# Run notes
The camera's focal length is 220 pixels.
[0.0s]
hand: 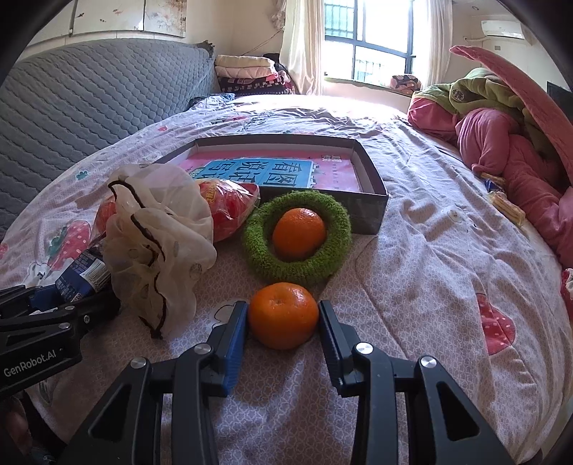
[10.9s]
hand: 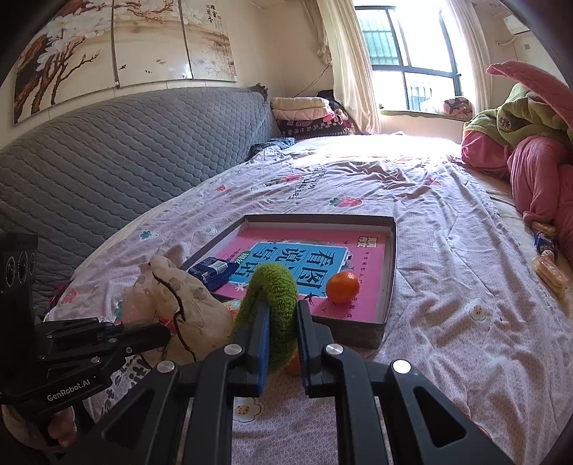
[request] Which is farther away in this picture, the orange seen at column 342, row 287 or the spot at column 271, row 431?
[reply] orange seen at column 342, row 287
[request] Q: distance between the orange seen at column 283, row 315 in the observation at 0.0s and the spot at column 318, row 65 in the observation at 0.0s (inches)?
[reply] 111.5
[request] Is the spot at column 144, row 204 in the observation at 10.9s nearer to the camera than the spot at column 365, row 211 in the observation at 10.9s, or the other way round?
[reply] spot at column 365, row 211 in the observation at 10.9s
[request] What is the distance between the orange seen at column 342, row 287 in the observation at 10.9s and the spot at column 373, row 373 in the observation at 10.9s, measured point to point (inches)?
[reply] 6.2
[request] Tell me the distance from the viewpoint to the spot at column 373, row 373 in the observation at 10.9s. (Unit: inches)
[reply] 2.7
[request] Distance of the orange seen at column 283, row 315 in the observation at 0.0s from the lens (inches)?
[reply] 4.0
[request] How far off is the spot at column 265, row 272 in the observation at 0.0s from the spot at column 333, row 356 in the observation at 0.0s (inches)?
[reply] 2.9
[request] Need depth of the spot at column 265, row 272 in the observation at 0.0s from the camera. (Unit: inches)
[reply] 5.5
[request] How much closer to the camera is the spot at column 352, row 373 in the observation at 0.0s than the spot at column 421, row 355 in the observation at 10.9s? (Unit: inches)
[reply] 3.7
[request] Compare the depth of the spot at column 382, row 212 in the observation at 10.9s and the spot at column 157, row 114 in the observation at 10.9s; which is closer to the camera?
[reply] spot at column 382, row 212 in the observation at 10.9s
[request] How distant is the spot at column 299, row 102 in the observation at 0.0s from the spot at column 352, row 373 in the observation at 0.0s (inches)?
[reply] 42.1
